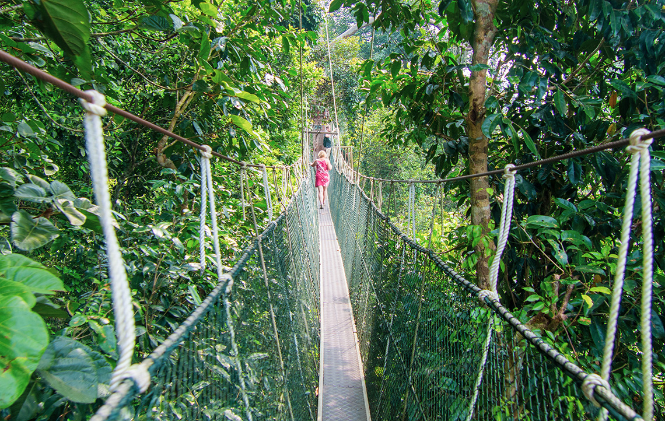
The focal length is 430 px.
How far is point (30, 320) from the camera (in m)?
0.780
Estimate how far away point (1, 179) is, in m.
1.118
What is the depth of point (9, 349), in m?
0.756
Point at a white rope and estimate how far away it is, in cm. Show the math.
Location: (109, 237)
Edges: (88, 90), (142, 386)
Size in the image = √((142 − 88)² + (386 − 90)²) = 301 px
True size ≈ 55.0 cm
Distance = focal length × true size / size in the image = 430 × 55.0 / 301 = 78.6 cm
